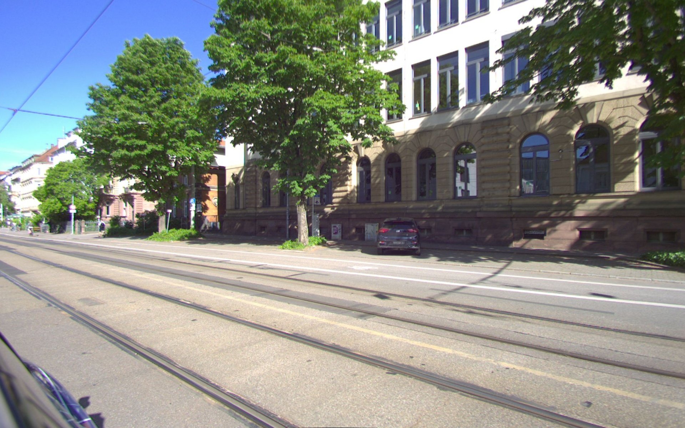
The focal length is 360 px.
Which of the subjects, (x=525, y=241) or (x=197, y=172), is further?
(x=197, y=172)

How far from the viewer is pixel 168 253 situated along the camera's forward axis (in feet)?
54.4

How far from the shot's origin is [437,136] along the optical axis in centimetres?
1975

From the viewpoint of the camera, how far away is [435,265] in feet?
38.5

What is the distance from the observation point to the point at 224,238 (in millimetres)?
30182

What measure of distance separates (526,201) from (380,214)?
26.5 feet

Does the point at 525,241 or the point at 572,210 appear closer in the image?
the point at 572,210

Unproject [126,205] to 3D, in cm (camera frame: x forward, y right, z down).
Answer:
(4770, -2821, -90)

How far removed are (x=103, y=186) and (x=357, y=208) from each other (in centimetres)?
4059

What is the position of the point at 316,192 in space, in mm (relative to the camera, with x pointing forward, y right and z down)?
(18549, -1083, -1026)

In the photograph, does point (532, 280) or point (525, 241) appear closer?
point (532, 280)

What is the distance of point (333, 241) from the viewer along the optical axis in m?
22.6

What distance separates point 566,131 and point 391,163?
9.35m

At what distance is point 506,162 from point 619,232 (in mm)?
5346

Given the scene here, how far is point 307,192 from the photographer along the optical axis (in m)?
18.1

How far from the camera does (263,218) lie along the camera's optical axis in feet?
95.6

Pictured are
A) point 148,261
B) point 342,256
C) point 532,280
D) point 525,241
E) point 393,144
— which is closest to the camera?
point 532,280

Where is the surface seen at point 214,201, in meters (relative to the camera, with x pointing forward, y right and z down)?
(40.05, -13.83, -1.21)

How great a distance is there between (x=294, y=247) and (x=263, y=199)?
43.3 feet

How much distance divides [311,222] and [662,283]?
16729 mm

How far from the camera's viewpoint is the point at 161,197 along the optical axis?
28.4 meters

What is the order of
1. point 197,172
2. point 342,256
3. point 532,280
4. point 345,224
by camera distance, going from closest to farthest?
point 532,280, point 342,256, point 345,224, point 197,172

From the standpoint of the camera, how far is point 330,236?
955 inches
